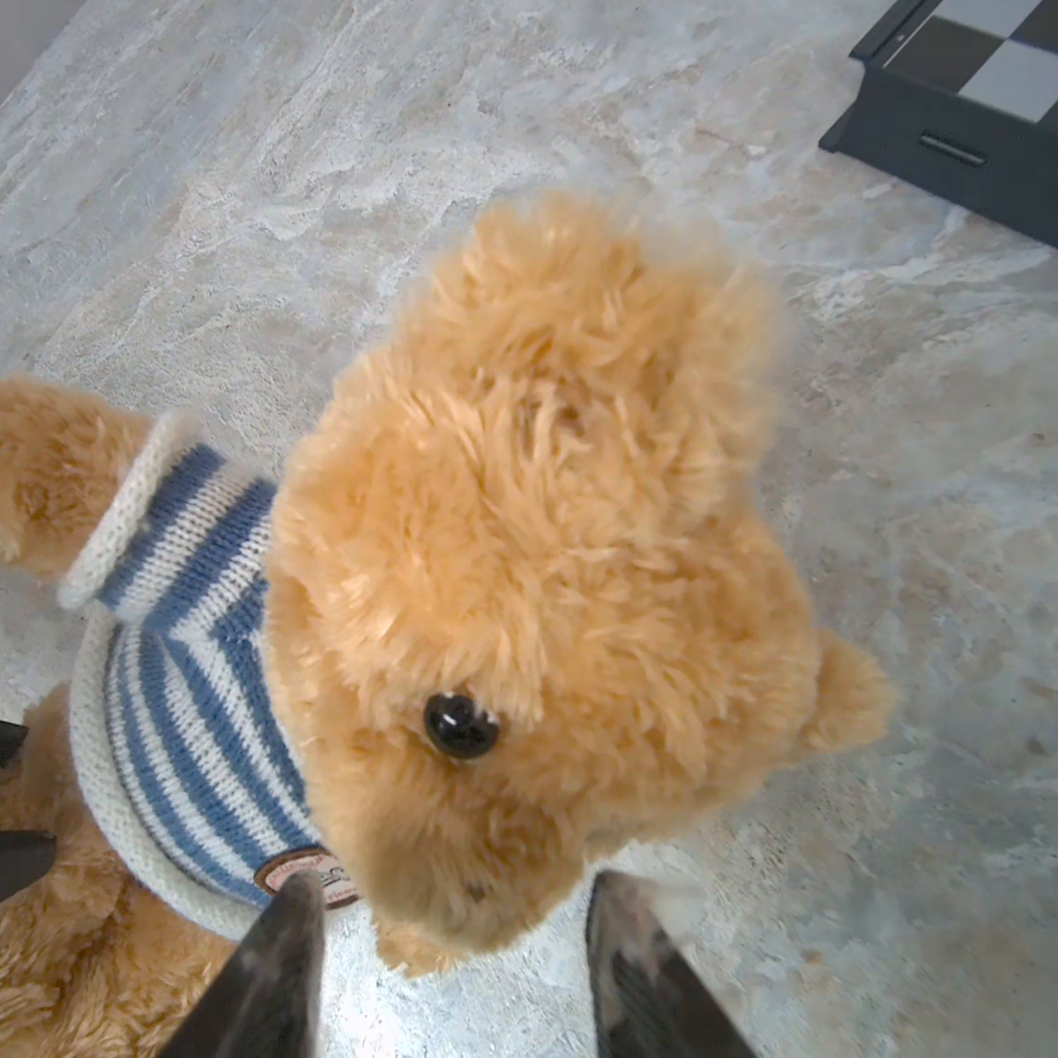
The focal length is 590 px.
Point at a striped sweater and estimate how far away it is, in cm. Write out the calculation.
Pixel: (182, 755)
Edge pixels: (142, 451), (231, 936)
Apparent span = √((231 - 142)² + (936 - 451)²) = 493 px
Physical span ≈ 12.3 cm
Depth = focal length · physical span / apparent span = 590 · 12.3 / 493 = 14.7 cm
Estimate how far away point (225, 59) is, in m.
0.394
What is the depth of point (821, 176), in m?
0.262
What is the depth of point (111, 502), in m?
0.129
